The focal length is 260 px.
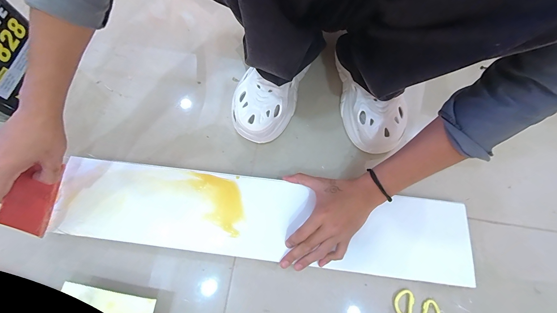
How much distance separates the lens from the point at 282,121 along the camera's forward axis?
46.9 centimetres

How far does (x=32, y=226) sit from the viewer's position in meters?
0.37

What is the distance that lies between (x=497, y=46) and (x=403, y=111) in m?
0.28

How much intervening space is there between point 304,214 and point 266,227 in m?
0.06

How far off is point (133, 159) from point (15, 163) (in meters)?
0.16

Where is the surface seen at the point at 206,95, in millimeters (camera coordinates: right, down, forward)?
(-144, -121, 511)

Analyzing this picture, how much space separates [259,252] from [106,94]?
1.402ft

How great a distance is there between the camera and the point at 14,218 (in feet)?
1.13

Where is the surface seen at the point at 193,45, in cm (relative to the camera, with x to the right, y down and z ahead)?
(-18.7, -24.3, 56.2)

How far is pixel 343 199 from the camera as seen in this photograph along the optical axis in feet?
1.23

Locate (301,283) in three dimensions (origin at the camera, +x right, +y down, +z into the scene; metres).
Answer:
(0.034, 0.194, 0.391)

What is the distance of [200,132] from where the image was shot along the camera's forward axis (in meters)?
0.48

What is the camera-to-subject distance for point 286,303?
380 millimetres

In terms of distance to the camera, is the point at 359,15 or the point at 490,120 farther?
the point at 359,15

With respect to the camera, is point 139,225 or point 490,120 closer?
point 490,120

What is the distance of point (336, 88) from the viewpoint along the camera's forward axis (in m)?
0.52

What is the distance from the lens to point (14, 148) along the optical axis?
0.31 meters

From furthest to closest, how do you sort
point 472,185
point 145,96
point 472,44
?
point 145,96
point 472,185
point 472,44

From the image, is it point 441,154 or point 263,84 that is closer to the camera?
point 441,154

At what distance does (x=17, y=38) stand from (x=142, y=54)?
192 mm

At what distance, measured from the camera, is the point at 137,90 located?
1.694ft

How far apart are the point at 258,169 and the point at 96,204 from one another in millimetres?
266

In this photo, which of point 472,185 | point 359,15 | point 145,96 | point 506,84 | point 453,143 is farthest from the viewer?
point 145,96
